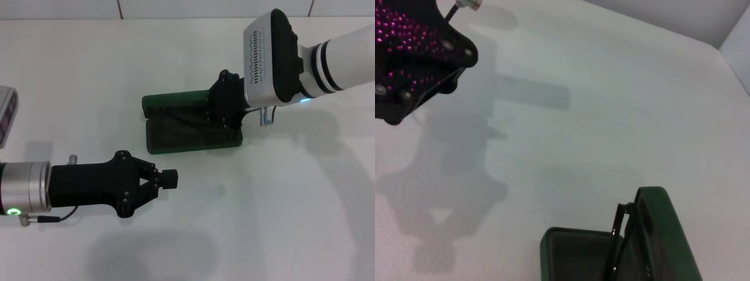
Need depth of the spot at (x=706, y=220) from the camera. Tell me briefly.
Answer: Depth: 0.370 m.
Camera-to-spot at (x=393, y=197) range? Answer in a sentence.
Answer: The depth is 0.263 m.
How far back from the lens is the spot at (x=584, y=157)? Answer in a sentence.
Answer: It's roughly 0.369 m from the lens.
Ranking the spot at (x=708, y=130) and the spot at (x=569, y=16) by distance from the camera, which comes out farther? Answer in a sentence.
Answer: The spot at (x=569, y=16) is farther.
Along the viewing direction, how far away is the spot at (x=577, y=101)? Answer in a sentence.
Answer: It's 0.434 m away.
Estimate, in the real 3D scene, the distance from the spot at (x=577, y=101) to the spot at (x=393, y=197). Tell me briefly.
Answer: Approximately 0.239 m.
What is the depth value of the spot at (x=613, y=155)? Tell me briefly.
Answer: 0.389 m from the camera.
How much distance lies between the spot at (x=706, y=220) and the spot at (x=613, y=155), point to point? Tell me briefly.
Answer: About 0.116 m.
